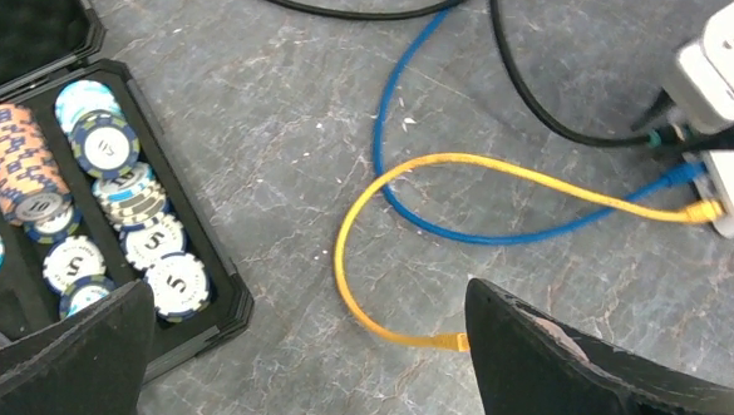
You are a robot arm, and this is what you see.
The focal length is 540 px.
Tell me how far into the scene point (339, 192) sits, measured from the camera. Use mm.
403 mm
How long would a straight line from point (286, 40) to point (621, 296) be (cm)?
32.0 cm
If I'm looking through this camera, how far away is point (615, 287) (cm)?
40.1 cm
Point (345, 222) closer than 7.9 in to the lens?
no
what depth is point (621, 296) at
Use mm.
399 mm
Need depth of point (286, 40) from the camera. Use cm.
44.4 cm
